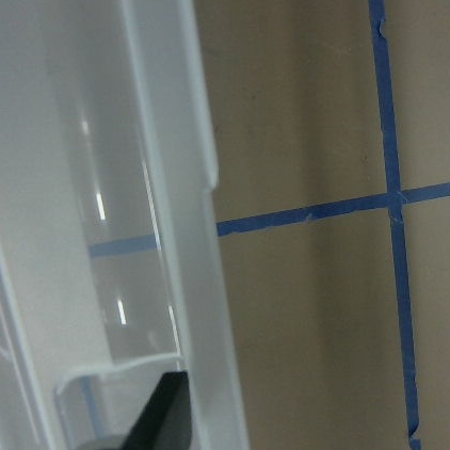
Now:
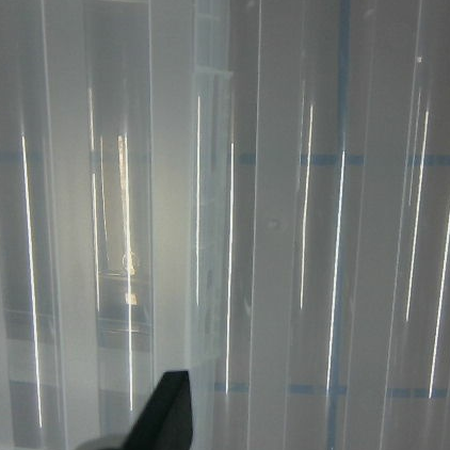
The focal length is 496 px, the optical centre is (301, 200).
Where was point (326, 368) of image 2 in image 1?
out of view
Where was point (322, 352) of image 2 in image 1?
out of view
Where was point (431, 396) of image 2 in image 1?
out of view
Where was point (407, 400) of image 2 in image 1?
out of view
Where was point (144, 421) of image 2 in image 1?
on the gripper
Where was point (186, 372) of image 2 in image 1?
on the gripper
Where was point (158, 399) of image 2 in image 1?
on the gripper
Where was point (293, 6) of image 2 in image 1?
out of view
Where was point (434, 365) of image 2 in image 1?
out of view
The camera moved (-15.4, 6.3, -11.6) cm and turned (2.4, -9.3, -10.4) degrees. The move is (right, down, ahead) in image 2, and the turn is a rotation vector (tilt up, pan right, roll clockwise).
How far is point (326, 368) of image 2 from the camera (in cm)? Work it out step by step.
Same point in image 1: out of view, so can't triangulate
Estimated depth ≈ 50.6 cm
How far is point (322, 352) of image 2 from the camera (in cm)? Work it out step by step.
Same point in image 1: out of view, so can't triangulate
Estimated depth ≈ 50.3 cm
